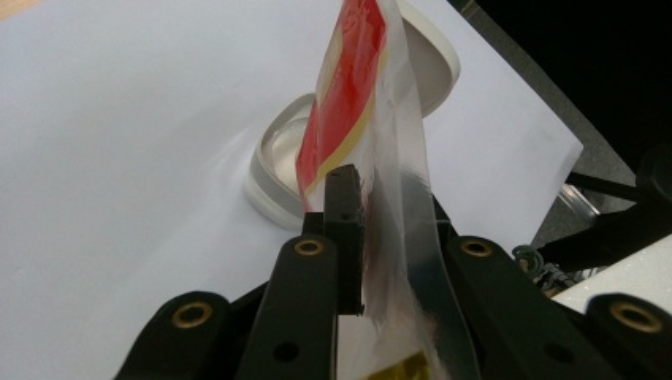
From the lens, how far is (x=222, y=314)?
0.194 ft

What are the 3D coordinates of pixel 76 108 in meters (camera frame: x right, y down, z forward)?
(-0.211, -0.067, 0.277)

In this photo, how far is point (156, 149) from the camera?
11.40 inches

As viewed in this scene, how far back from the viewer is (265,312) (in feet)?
0.190

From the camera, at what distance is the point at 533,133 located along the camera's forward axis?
43.4cm

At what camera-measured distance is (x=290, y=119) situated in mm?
242

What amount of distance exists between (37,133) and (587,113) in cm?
137.6

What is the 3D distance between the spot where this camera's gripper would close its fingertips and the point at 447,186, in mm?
286

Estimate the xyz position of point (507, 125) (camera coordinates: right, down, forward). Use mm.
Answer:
(212, -80, 422)

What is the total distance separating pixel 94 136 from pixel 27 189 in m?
0.059

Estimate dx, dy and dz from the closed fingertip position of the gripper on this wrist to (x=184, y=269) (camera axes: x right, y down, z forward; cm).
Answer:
(-13.2, 6.2, 16.4)

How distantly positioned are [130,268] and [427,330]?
0.879 feet

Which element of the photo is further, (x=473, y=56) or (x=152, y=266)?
(x=473, y=56)

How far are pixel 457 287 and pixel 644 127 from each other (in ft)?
4.231

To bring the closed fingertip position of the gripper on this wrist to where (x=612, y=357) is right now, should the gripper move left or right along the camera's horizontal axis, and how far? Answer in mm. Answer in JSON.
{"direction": "right", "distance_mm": 35}

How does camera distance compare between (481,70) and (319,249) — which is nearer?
(319,249)

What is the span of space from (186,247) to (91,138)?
117 millimetres

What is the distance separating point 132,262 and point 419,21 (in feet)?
0.860

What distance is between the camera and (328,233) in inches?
3.30

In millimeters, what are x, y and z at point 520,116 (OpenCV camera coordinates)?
(233, -94, 432)

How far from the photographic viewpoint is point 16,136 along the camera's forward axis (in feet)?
0.851

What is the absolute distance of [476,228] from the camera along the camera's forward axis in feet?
1.234

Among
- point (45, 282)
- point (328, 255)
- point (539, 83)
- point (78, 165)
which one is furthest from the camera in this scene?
point (539, 83)

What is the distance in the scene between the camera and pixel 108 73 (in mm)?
291

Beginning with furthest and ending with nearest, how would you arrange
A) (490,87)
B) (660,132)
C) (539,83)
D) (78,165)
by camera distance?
(539,83), (660,132), (490,87), (78,165)

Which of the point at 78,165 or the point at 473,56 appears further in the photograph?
the point at 473,56

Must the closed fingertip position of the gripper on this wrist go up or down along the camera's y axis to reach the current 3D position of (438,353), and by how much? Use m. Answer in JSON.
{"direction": "down", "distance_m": 0.028}
